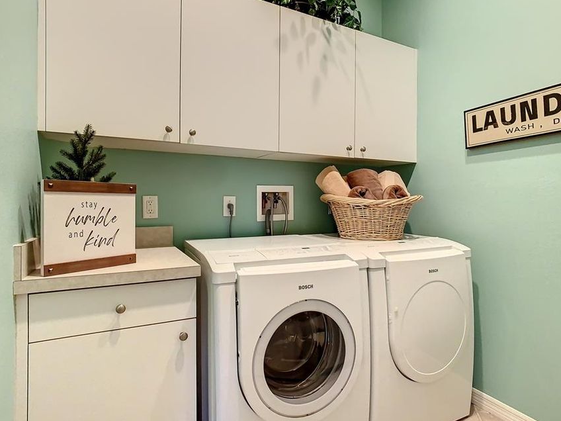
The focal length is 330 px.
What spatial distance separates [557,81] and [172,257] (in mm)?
1831

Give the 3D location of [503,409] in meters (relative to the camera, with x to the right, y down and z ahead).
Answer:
(1.14, 1.01, 1.65)

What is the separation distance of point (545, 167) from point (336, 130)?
1.00 m

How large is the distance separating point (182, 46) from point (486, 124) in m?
1.54

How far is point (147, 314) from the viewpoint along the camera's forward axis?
116 cm

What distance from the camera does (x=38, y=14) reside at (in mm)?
1221

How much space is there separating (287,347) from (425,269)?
70 centimetres

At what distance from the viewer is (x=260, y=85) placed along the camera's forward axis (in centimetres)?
163

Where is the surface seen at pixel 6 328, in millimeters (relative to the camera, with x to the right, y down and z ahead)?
(-765, 331, 935)

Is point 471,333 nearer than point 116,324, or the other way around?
point 116,324

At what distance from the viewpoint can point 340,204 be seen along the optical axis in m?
1.83

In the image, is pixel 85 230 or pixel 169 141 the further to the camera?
pixel 169 141

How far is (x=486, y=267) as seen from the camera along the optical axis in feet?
5.73

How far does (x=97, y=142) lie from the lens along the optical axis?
1.49 metres

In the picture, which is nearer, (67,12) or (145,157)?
(67,12)

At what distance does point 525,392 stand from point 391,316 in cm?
86

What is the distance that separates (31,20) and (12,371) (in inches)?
45.1

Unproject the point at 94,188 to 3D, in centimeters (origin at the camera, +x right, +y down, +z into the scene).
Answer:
(-63, -8, 114)

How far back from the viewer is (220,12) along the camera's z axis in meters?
1.54

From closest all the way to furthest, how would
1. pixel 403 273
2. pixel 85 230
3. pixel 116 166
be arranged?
pixel 85 230, pixel 403 273, pixel 116 166

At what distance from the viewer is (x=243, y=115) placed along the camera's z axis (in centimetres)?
160

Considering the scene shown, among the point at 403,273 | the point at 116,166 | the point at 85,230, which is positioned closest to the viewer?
the point at 85,230

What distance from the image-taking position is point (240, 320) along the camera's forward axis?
1.13 m
